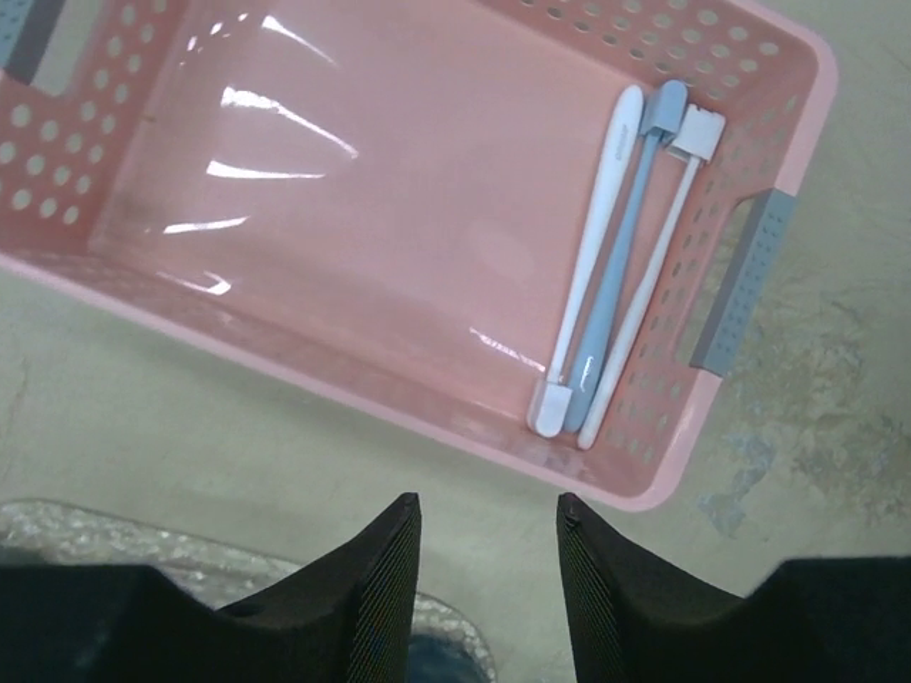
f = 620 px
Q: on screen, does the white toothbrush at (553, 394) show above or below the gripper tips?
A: Above.
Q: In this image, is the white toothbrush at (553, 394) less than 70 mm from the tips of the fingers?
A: No.
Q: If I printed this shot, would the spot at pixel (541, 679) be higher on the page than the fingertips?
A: No.
